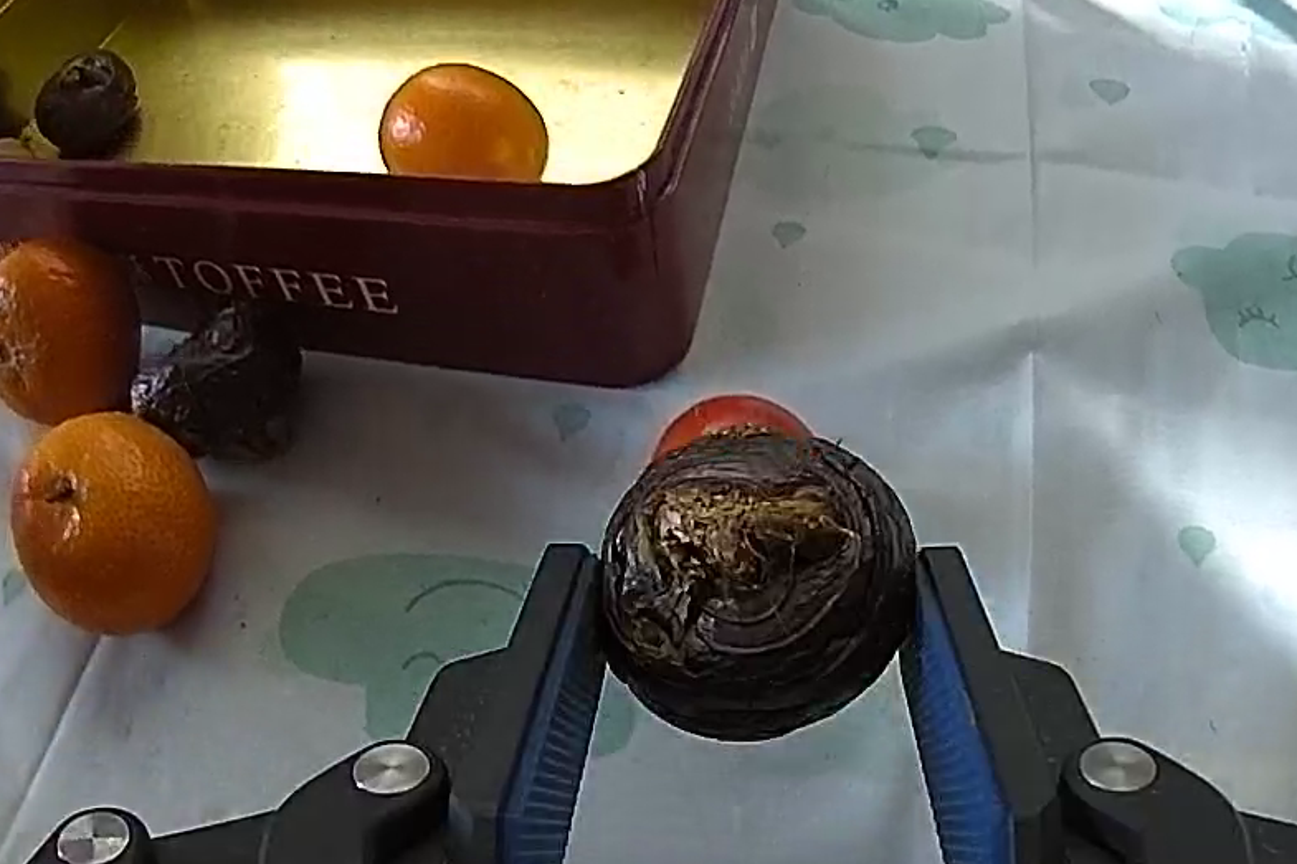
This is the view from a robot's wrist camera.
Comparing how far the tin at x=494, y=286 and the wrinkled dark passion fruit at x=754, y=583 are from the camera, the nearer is the wrinkled dark passion fruit.
